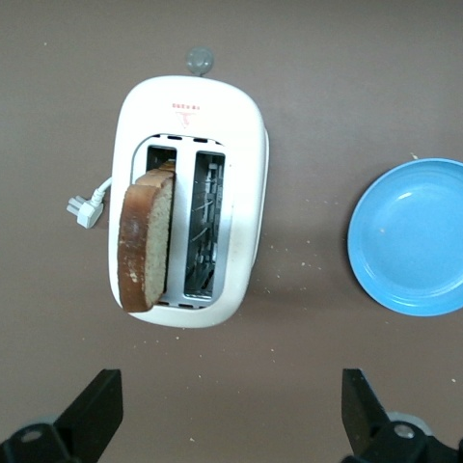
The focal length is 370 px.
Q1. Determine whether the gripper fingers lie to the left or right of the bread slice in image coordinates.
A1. right

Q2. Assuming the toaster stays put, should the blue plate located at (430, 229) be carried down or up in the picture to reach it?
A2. up

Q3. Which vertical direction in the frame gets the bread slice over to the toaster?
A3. up

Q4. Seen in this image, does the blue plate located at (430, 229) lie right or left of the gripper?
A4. right

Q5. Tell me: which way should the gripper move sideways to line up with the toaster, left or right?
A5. left

